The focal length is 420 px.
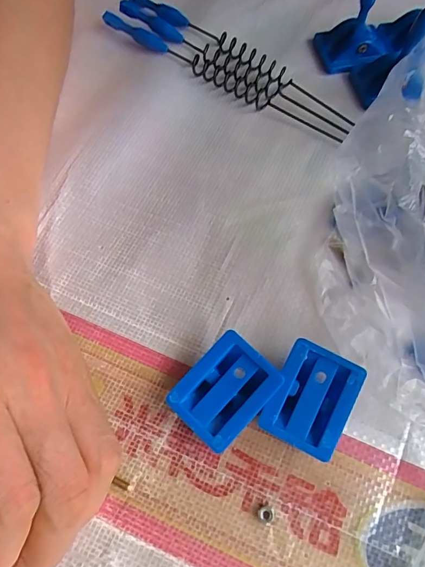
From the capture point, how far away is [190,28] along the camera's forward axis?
0.292 meters

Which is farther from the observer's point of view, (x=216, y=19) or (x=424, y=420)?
(x=216, y=19)

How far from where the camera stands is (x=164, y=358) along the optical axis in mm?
212

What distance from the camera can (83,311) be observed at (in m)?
0.221

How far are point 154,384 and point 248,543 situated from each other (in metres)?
0.079

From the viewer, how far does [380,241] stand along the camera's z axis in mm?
180

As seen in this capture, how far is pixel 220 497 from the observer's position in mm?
189

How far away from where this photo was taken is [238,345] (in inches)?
7.73

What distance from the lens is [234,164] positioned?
9.99 inches

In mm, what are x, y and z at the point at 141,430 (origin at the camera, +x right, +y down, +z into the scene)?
(-33, 68, 198)

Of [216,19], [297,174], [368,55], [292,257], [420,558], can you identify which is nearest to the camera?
[420,558]

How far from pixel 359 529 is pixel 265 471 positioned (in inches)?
1.78

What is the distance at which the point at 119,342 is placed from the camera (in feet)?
0.704

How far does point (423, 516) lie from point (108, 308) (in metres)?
0.175

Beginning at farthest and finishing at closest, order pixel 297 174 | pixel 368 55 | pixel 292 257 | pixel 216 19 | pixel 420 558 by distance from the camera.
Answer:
1. pixel 216 19
2. pixel 368 55
3. pixel 297 174
4. pixel 292 257
5. pixel 420 558

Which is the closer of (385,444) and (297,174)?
(385,444)

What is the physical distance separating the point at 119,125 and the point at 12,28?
2.90 inches

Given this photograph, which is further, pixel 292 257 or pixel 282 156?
pixel 282 156

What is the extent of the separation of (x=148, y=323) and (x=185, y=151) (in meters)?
0.110

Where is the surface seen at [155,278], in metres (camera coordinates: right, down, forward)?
(-0.030, -0.003, 0.226)

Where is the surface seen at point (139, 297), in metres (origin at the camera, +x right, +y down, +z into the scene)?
(-0.038, 0.007, 0.223)

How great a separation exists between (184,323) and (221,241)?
0.166 feet

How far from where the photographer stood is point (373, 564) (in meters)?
0.179
